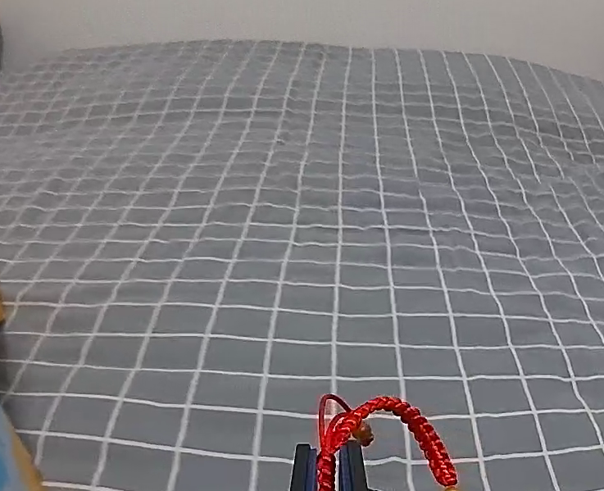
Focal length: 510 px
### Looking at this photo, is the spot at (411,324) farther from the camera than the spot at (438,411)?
Yes

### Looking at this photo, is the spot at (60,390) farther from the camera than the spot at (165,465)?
Yes

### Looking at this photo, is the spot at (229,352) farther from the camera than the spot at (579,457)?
Yes

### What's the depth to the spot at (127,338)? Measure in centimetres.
38.7 centimeters

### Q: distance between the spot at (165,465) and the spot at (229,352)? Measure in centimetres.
11.0 centimeters

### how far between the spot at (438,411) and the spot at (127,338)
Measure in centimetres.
24.8 centimeters

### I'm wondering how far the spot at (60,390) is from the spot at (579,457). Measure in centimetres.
38.1 centimeters

